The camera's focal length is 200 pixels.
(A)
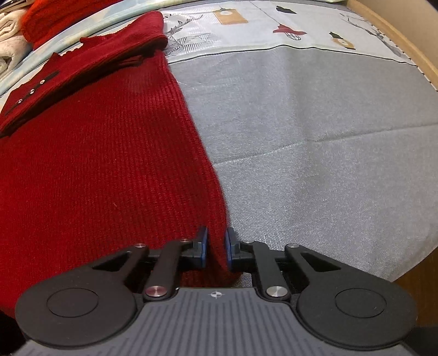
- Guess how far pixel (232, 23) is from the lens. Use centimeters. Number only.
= 33.6
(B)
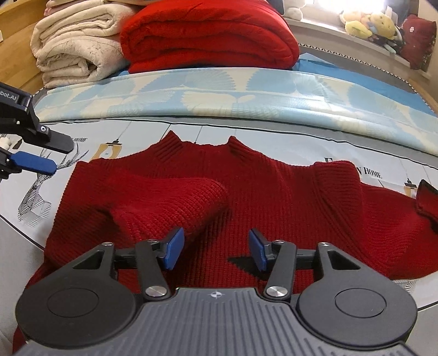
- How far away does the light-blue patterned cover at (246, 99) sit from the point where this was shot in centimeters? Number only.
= 44.1
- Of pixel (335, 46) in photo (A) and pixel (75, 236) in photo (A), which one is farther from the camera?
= pixel (335, 46) in photo (A)
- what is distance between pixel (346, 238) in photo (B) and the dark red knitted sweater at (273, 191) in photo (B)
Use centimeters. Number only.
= 12.0
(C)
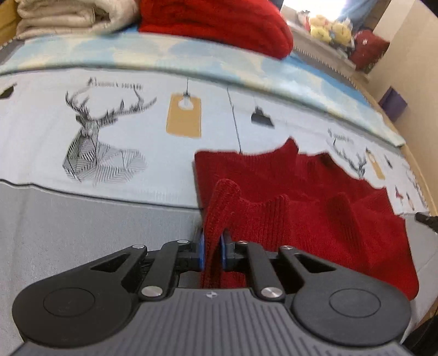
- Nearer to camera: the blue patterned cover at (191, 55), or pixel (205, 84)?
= pixel (205, 84)
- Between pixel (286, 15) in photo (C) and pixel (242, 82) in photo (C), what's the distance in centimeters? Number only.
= 159.6
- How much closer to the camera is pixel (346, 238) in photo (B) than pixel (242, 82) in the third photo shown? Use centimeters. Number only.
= 26.1
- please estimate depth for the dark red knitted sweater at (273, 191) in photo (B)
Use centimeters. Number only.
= 27.3
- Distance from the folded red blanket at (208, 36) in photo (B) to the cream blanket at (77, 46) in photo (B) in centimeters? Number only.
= 49.6
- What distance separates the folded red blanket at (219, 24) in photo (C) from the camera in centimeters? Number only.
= 53.9
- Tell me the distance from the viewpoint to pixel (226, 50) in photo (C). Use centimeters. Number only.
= 58.2
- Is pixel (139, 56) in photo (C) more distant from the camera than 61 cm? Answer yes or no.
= no
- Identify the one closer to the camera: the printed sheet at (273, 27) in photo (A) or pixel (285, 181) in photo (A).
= pixel (285, 181) in photo (A)
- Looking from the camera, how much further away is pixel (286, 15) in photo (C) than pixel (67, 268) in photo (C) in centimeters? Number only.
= 111.0
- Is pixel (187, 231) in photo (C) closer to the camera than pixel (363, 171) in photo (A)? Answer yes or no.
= no
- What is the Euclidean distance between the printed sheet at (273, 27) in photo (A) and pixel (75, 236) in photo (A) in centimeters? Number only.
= 48.1
